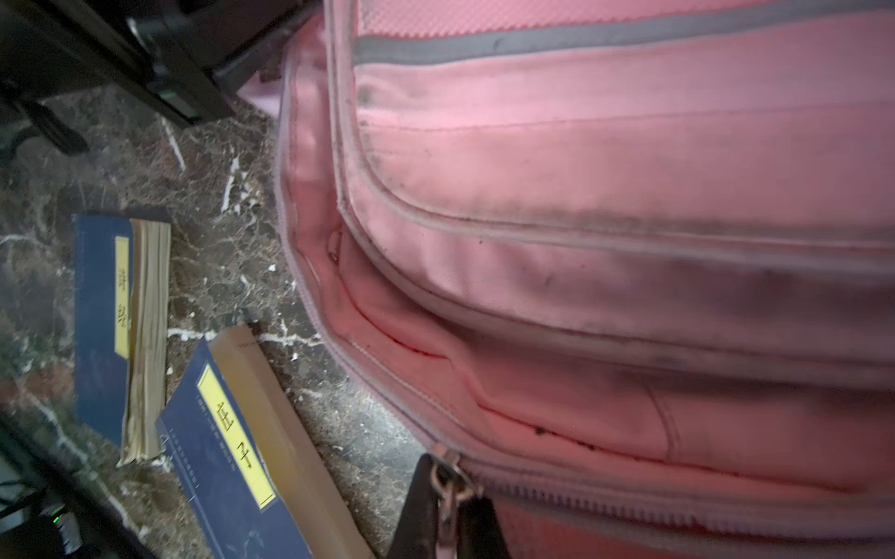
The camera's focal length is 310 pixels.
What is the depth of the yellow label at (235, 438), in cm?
19.7
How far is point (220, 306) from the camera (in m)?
0.24
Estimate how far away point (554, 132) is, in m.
0.09
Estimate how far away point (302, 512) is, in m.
0.19
